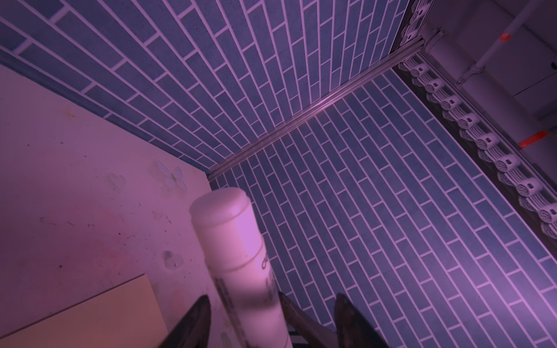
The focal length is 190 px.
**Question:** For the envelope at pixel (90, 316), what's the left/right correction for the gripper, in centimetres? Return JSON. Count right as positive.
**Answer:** {"right_cm": -23.4}

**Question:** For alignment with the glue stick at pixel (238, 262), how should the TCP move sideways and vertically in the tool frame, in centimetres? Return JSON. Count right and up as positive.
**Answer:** {"right_cm": -1.1, "up_cm": 3.5}

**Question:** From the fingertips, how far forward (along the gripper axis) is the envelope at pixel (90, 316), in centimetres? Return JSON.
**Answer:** {"answer_cm": 9.9}

